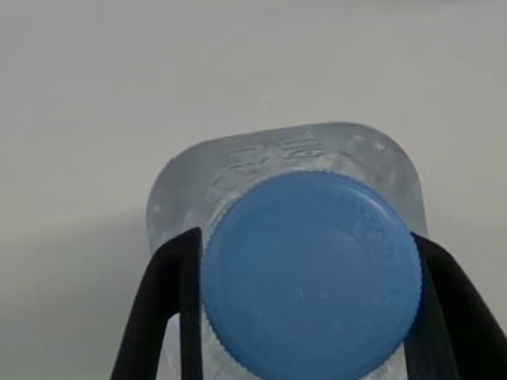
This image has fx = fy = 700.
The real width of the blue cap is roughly 1 inch.
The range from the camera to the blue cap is 4 inches.
